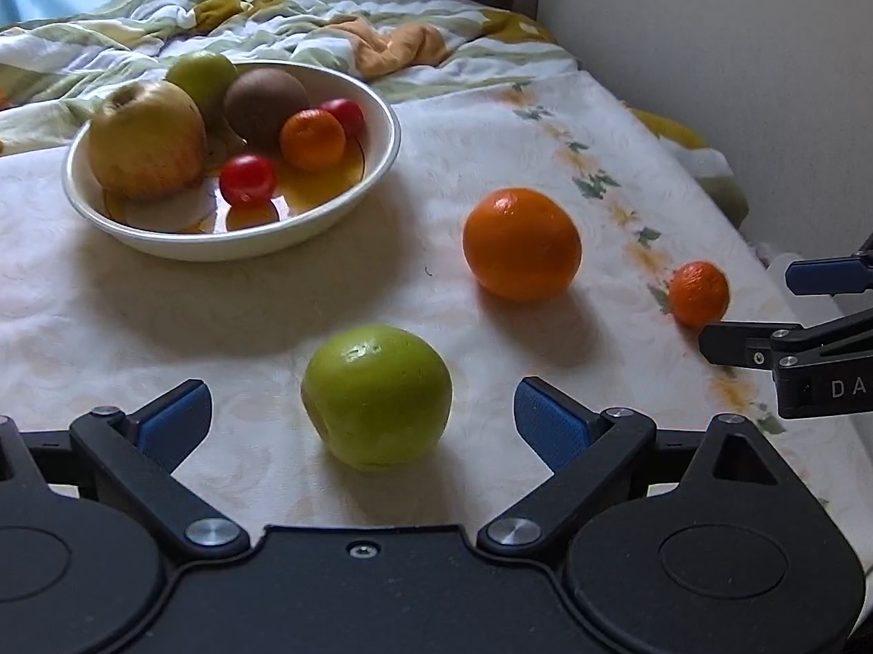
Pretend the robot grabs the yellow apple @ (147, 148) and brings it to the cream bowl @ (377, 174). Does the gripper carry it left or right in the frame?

Right.

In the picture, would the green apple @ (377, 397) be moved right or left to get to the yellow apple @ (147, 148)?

Left.

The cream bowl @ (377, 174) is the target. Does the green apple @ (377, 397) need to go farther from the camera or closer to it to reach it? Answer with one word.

Farther.

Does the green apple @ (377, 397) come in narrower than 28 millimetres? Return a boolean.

False

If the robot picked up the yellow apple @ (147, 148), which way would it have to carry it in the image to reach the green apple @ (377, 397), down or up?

Down.

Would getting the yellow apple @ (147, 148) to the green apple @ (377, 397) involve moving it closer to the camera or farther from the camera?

Closer.

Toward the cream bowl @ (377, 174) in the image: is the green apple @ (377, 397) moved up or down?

Up.

